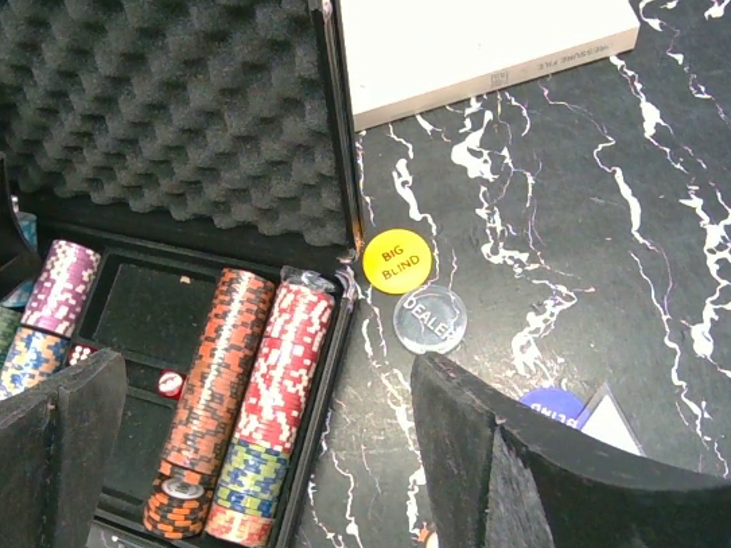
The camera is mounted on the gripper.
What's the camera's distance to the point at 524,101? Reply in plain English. The camera sees the point at 524,101 at a depth of 46.0cm.
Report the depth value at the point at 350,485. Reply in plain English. The distance between the lens and the point at 350,485 is 38.2cm.
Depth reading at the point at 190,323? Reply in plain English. From where the picture was taken, the point at 190,323 is about 42.5cm away.
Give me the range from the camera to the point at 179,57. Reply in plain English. Measured from the camera, the point at 179,57 is 28.7cm away.
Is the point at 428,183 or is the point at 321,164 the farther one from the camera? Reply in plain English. Comparing the point at 321,164 and the point at 428,183, the more distant object is the point at 428,183.
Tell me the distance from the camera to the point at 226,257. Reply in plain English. Along the camera's viewing axis, the point at 226,257 is 40.6cm out.
